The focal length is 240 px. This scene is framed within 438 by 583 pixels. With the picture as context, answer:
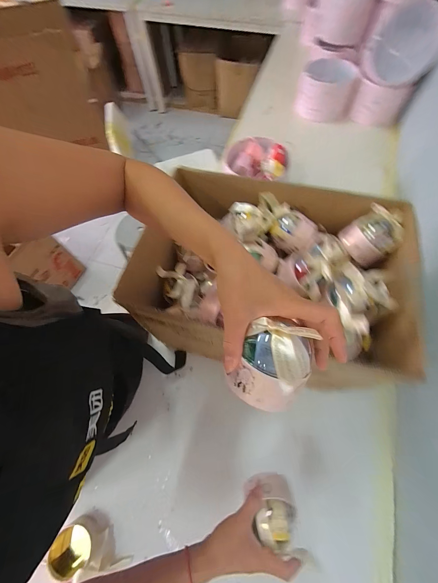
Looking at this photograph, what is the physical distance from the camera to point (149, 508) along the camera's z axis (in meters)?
0.528

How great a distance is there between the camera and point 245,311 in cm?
22.4

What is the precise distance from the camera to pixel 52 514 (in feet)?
0.865

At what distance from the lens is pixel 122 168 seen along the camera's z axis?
29.9cm

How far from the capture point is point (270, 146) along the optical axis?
819 mm

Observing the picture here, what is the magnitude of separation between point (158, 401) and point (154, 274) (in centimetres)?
33.5

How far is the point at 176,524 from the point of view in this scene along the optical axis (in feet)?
1.684

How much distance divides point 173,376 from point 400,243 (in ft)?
1.947

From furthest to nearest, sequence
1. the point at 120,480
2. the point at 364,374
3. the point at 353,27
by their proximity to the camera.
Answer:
the point at 353,27 > the point at 120,480 > the point at 364,374

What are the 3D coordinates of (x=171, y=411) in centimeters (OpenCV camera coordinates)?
(-12.1, 30.6, 60.2)

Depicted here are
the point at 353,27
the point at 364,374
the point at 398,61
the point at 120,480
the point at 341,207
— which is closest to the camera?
the point at 364,374

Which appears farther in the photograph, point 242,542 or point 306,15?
point 306,15

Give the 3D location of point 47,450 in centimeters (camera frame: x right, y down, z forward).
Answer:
(-21.4, 19.8, 29.4)

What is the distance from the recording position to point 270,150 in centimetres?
81.5

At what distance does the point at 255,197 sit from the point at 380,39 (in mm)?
1036

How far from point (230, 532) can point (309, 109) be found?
148.3cm

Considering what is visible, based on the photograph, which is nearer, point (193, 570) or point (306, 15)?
point (193, 570)

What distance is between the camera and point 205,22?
1915 mm

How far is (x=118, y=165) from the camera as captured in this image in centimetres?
29.9

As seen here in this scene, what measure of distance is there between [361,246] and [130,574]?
2.059ft

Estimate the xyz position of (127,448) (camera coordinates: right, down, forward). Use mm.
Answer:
(-221, 377, 568)

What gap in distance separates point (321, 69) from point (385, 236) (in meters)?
1.136

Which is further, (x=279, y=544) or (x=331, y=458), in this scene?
(x=331, y=458)
